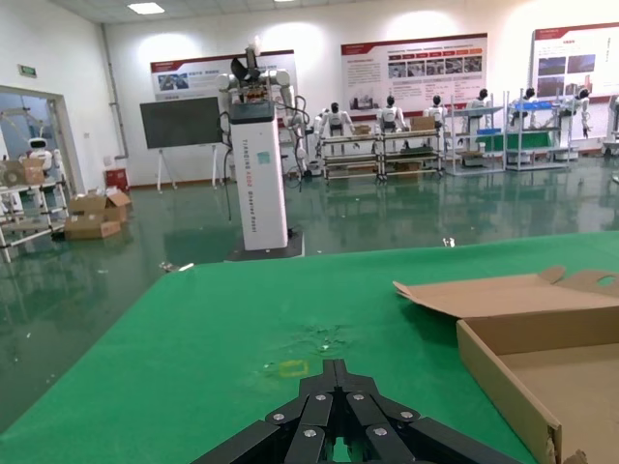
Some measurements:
1. The surface at (257, 289) or the surface at (532, 188), farther from camera?
Options: the surface at (532, 188) | the surface at (257, 289)
the surface at (532, 188)
2. Find the distance between the surface at (143, 66) and the camera.
Options: 13.60 m | 1.50 m | 3.13 m | 6.53 m
6.53 m
3. From this vantage point, how far off is the surface at (601, 104)?
Options: 10.70 m | 6.20 m | 3.59 m | 2.08 m
6.20 m
4. What's farther from the viewpoint: the surface at (357, 358) or the surface at (479, 163)?
Options: the surface at (479, 163) | the surface at (357, 358)
the surface at (479, 163)
5. Tell me the distance between the surface at (479, 163) and the surface at (357, 358).
Options: 11.46 m | 6.20 m
6.20 m
6. I'd like the distance from the camera to the surface at (585, 149).
Options: 6.33 m | 2.82 m | 4.22 m
6.33 m
7. how far is the surface at (585, 149) from the surface at (532, 188) in real life
Options: 1.71 m | 2.74 m
2.74 m
